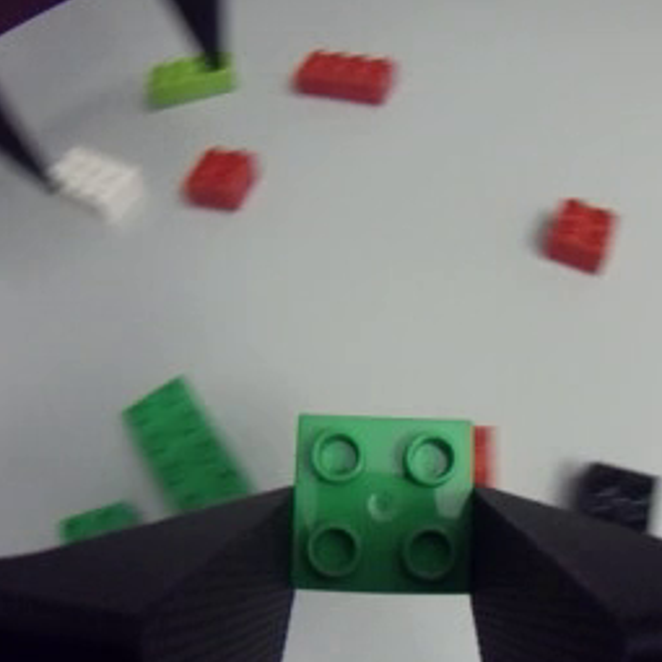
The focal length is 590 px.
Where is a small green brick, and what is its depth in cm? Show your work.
Position in the image: (382, 486)
Opposite edges: (378, 590), (387, 419)
Apparent span = √((387 − 378)² + (590 − 419)²) = 171 px
Real span ≈ 3.2 cm
Distance = focal length × real span / apparent span = 590 × 3.2 / 171 = 11.0 cm
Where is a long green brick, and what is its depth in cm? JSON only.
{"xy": [185, 442], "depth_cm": 22.6}
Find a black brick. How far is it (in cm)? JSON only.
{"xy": [613, 494], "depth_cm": 21.5}
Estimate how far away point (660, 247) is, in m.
0.310
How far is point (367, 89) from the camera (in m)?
0.363
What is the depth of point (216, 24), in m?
0.189
